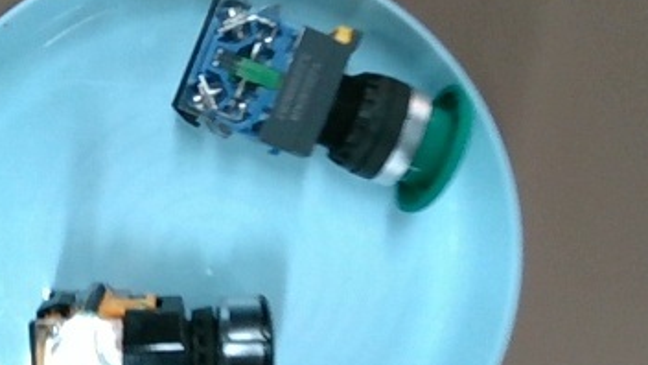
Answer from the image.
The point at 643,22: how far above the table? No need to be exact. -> 0 millimeters
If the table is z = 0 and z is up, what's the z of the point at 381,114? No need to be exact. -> 30 millimeters
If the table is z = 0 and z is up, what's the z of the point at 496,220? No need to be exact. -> 16 millimeters
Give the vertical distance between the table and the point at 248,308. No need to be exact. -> 21 millimeters
